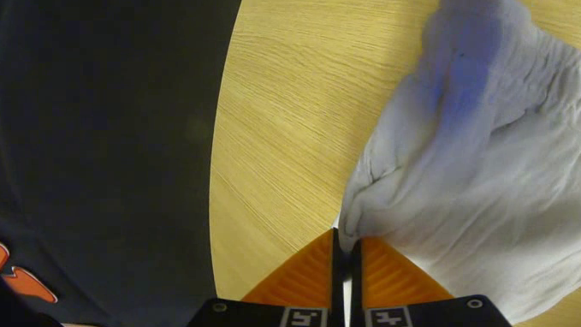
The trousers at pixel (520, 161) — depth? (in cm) 11.6cm
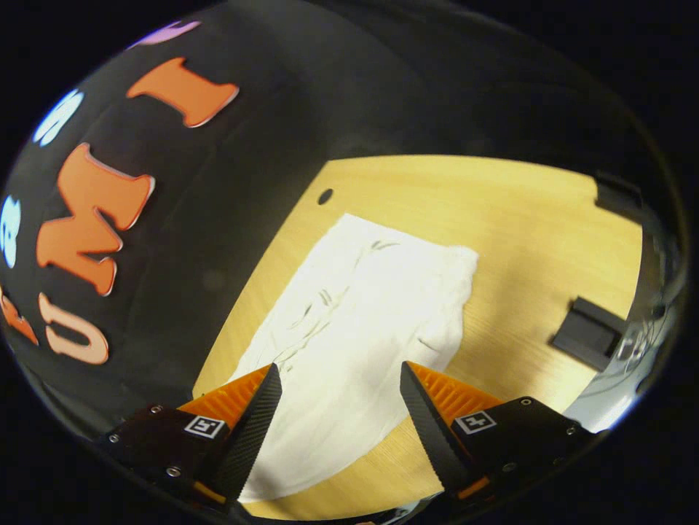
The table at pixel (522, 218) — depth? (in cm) 23.8cm
